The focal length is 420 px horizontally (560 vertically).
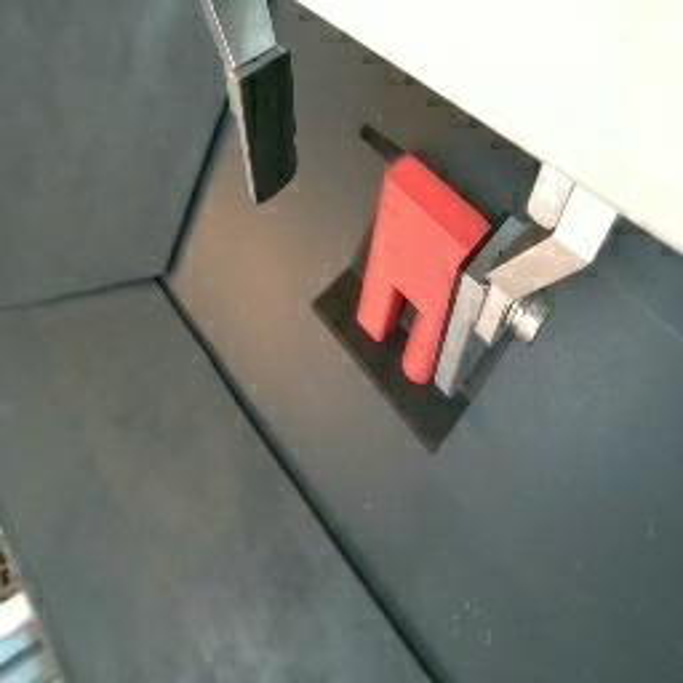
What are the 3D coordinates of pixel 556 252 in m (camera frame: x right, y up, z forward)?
(0.049, 0.015, 0.091)

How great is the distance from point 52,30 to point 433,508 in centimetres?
42.2

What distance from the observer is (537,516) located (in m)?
0.28

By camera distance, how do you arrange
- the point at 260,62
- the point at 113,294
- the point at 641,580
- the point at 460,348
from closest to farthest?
the point at 460,348 → the point at 260,62 → the point at 641,580 → the point at 113,294

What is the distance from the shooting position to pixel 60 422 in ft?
1.27

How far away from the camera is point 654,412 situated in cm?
24.4

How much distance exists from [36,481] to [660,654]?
48.2cm

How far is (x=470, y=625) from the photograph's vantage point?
1.017 feet

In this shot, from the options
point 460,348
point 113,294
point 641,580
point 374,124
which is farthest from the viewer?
point 113,294

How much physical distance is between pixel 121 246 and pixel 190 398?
0.14 m

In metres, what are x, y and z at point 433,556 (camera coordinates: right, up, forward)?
(0.077, -0.125, 0.320)

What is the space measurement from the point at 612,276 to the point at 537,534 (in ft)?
0.45

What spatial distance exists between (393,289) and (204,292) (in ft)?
0.75

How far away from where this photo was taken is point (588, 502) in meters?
0.27

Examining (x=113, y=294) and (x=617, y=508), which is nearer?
(x=617, y=508)

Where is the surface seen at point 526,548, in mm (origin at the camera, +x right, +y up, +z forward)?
(134, -107, 286)

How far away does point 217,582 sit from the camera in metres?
0.34

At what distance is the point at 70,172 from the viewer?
1.260 ft

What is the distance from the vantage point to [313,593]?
339 mm

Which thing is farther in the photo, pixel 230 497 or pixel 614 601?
pixel 230 497

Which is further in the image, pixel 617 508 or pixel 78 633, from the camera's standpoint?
pixel 78 633

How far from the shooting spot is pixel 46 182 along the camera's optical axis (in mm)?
386

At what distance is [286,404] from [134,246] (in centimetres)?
20.0
